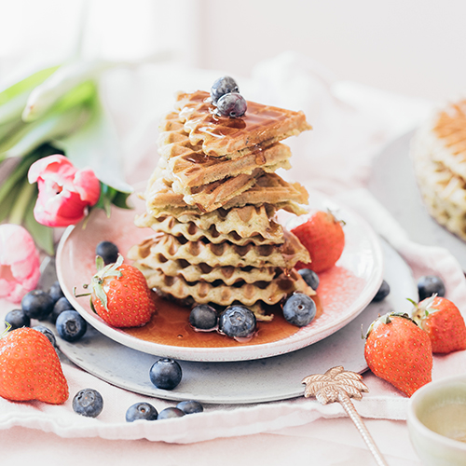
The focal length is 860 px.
**Give an estimate of the distance between the pink ceramic plate at column 333, row 284 and the spot at column 198, row 381. Answer in metres. Leave out the unit.**
0.104

**At what distance from the camera does the golden brown waffle at column 226, row 253 appear (metres)? Leave out the unit.**
0.443

**How much depth separates the strawberry at column 399, row 352 from the pink ceramic plate at column 333, row 284 (metres)? Leave out the unit.**
0.075

**Can you measure the gray plate at column 244, row 373 to the strawberry at column 399, row 352 (metres)? Leave out the unit.**
0.075

**Say the depth of the blueberry at column 237, row 322. Answer in metres. Leave out the unit.**
0.424

**Guess how far the spot at column 213, row 157 is from the lens. Answer in metres. Leave out the unit.**
0.423

**At what distance from the camera does the gray plate at column 244, row 373 appear (metres)? Leave out the unit.**
0.417

**Looking at this photo, what's the depth of the spot at column 268, row 207 (metres)? Leave out the unit.**
0.449

